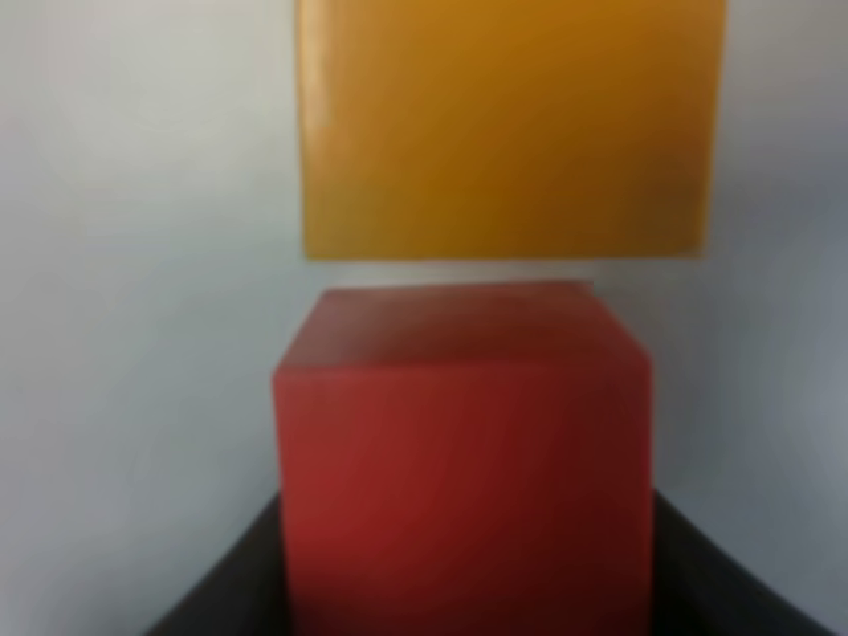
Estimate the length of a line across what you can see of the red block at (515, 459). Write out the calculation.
Actual span: about 4.1 cm
Endpoints: (282, 463), (649, 458)
Span in pixels = sqrt((649 - 282)^2 + (463 - 458)^2) = 367 px
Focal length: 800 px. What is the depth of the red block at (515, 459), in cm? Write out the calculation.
Distance = focal length * actual span / span in pixels = 800 * 4.1 / 367 = 8.9 cm
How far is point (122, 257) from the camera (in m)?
0.11
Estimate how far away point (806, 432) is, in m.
0.12
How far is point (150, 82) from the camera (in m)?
0.11
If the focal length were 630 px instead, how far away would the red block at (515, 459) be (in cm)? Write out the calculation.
Distance = focal length * actual span / span in pixels = 630 * 4.1 / 367 = 7.0 cm
